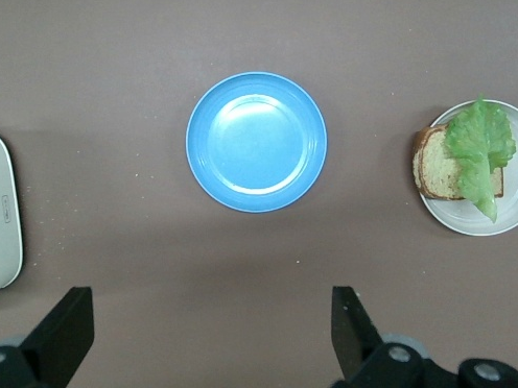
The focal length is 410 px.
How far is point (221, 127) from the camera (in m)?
0.585
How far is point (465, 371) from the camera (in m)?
0.097
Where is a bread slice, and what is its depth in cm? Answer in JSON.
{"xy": [434, 166], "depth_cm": 55.9}
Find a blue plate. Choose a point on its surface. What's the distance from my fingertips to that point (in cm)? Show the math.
Where the fingertips would meet: pixel (213, 294), depth ~ 16.4 cm
Blue plate: pixel (255, 143), depth ~ 58.9 cm
Forward = object depth - fingertip depth = 58.9 - 16.4 = 42.5 cm
Right of the fingertips ~ 3.4 cm
Down from the fingertips ~ -6.0 cm
Straight-line distance = sqrt(forward**2 + right**2 + down**2) = sqrt(42.5**2 + 3.4**2 + (-6.0)**2) = 43.1 cm
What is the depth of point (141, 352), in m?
0.600
